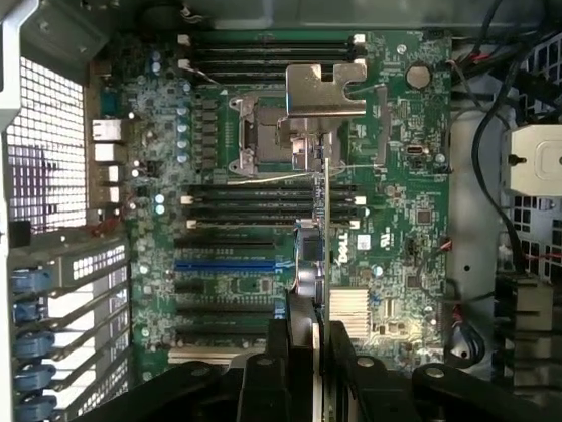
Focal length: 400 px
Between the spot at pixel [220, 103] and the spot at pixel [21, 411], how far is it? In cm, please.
approx 26.3 centimetres

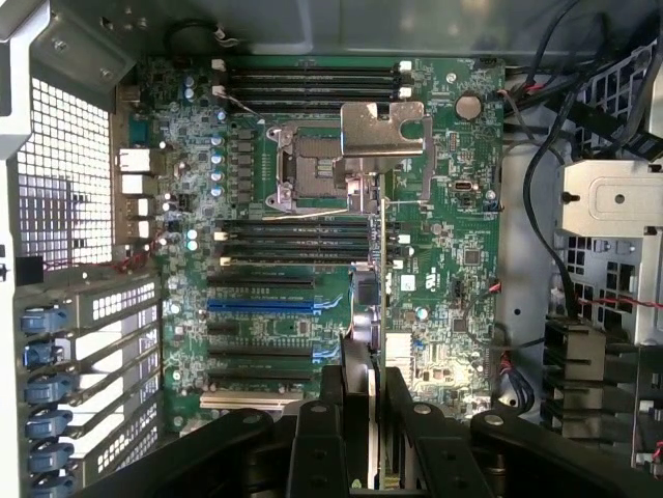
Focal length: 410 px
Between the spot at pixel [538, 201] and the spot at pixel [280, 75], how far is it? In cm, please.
approx 23.9 centimetres

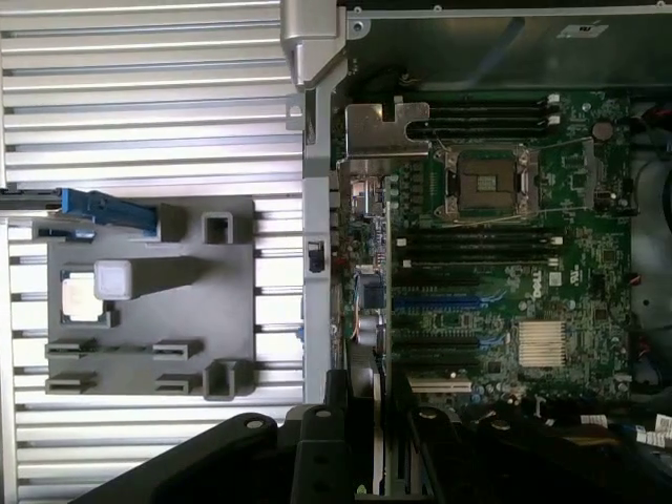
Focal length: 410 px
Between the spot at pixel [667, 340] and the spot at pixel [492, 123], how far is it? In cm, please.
approx 27.5 centimetres

